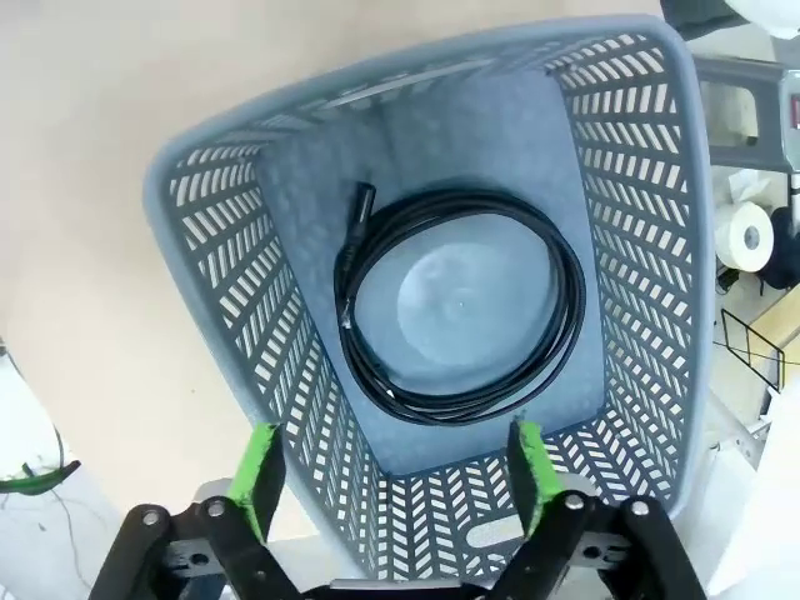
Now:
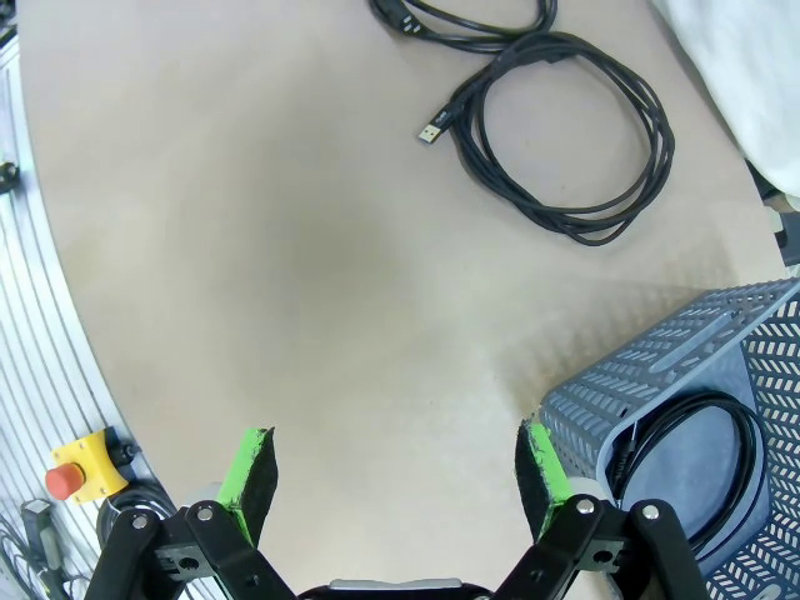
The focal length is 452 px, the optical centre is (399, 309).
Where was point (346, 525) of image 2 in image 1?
[72, 273]
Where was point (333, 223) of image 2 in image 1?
out of view
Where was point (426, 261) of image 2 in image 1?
out of view
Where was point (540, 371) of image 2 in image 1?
hidden
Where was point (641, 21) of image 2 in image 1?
out of view
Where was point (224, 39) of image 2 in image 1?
out of view
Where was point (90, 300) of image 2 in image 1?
out of view
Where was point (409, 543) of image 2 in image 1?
[125, 301]
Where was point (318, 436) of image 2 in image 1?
[49, 176]
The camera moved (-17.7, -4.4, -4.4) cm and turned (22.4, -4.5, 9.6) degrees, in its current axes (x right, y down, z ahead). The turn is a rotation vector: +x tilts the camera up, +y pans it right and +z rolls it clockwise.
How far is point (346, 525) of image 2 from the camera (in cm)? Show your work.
Same point in image 1: (72, 273)
Lens distortion: too large to triangulate
Estimated depth ≈ 32.3 cm
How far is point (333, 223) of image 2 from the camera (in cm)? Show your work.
Same point in image 1: out of view, so can't triangulate
Estimated depth ≈ 31.5 cm
